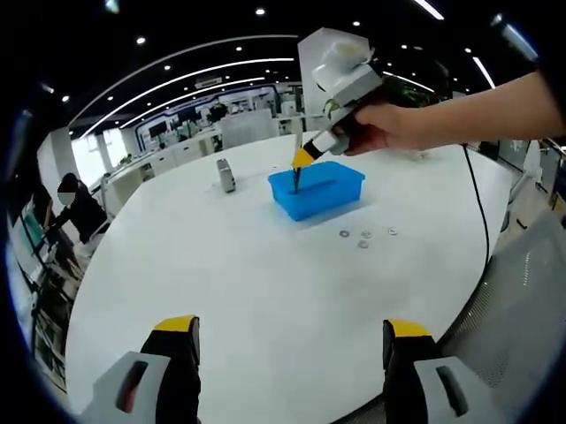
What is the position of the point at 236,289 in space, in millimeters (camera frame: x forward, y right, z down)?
(231, -75, 80)

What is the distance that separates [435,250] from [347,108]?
24.9 cm

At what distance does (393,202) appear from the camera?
35.2 cm

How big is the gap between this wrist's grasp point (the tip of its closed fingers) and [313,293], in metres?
0.10

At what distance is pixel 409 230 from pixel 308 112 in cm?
367.5

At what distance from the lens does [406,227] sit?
0.29 meters

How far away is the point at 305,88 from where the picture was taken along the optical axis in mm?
2869

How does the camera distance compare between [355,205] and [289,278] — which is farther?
[355,205]

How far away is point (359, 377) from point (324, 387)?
0.115ft

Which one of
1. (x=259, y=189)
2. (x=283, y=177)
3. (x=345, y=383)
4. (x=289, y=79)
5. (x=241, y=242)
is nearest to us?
(x=345, y=383)

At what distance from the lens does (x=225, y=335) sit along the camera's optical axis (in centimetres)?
17.9

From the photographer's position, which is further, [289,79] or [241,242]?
[289,79]

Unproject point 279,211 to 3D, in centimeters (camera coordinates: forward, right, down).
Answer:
(36.7, -2.8, -3.5)

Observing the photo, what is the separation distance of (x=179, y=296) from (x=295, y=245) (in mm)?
196

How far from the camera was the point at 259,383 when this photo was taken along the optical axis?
0.13 m

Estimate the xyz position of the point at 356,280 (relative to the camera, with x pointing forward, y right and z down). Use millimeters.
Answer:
(221, 81, 65)

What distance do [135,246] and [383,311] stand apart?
50.9cm

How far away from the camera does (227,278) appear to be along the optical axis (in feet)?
0.81

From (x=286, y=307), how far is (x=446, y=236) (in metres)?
0.30

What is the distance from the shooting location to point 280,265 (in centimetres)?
25.7

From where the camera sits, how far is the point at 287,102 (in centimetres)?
292.3

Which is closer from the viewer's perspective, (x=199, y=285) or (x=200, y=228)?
(x=199, y=285)

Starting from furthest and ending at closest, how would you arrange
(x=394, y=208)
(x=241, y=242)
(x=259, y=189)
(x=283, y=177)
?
(x=259, y=189)
(x=283, y=177)
(x=394, y=208)
(x=241, y=242)

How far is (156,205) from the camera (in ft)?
1.63

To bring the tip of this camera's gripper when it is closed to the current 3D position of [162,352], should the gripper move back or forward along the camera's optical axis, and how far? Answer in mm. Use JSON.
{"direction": "back", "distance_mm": 61}

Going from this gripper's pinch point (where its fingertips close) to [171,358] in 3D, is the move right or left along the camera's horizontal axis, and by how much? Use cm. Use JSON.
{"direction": "left", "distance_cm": 5.7}

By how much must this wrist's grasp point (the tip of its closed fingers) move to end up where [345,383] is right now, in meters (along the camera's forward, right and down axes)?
(0.011, 0.046, 0.087)
